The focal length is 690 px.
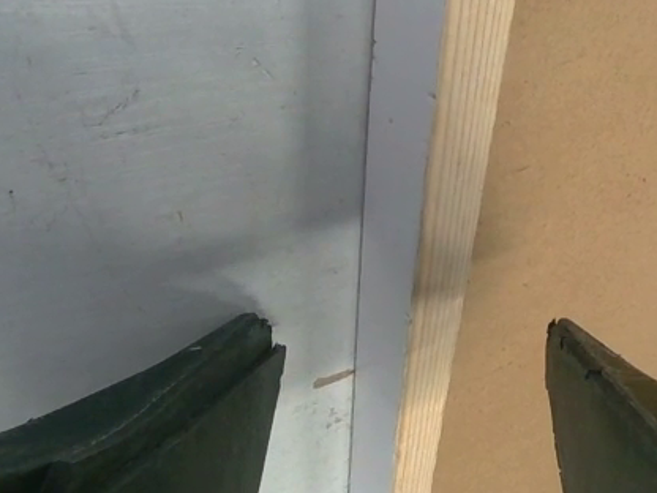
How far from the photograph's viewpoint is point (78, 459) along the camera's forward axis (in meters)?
0.076

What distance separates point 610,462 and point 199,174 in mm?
83

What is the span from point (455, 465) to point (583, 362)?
11.1 centimetres

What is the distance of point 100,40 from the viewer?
106 millimetres

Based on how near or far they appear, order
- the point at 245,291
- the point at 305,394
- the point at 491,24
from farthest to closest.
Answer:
the point at 305,394
the point at 245,291
the point at 491,24

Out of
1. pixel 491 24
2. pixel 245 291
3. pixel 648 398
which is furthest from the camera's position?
pixel 245 291

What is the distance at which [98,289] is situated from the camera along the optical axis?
0.130m

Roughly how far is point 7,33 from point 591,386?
9.8cm

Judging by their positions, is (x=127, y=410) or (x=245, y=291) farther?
(x=245, y=291)

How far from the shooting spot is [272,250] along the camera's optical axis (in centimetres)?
14.4

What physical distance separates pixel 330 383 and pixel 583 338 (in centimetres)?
7.6

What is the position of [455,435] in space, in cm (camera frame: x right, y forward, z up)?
(3.8, 19.8, -5.6)

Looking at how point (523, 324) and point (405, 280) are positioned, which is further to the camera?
point (523, 324)

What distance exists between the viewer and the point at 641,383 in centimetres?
9.7

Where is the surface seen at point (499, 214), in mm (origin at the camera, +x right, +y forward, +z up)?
(40, 155, 8)

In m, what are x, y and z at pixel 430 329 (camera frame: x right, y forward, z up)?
(0.024, 0.157, -0.019)

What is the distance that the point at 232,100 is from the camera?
0.121 m

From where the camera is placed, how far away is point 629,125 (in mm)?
164

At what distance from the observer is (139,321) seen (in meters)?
0.138

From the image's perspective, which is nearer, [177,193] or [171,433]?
[171,433]

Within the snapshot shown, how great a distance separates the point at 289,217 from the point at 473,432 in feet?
0.336

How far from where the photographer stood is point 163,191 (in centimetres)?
12.5
